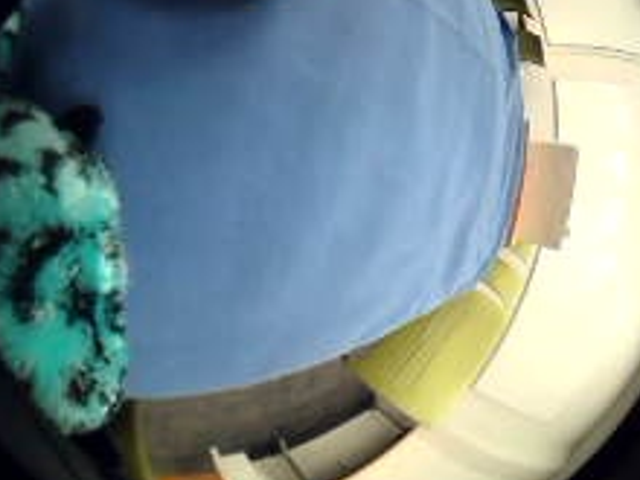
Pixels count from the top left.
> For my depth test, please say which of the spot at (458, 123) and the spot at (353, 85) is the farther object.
the spot at (458, 123)
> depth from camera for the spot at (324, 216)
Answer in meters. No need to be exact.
0.09 metres
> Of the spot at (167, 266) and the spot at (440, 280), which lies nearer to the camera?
the spot at (167, 266)
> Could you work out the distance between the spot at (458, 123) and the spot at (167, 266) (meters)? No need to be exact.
0.20 metres
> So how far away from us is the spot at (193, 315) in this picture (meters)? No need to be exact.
0.07 metres
